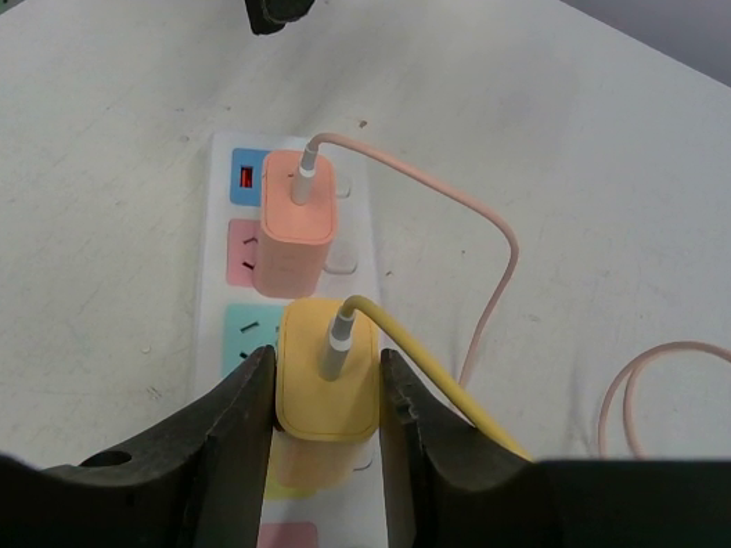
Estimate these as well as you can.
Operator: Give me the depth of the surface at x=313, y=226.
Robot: Maybe 194 mm.
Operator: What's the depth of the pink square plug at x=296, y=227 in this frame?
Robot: Close to 192 mm.
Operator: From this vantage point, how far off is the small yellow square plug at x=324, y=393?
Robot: Approximately 135 mm.
